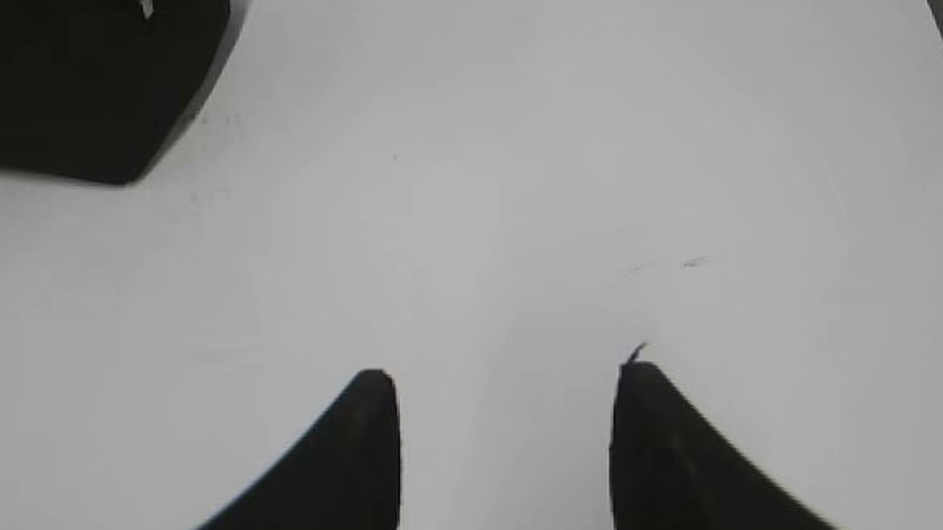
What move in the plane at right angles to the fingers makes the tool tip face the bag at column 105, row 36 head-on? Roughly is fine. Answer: 19 centimetres left / 2 centimetres up
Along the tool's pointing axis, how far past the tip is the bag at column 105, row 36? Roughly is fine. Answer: around 30 centimetres
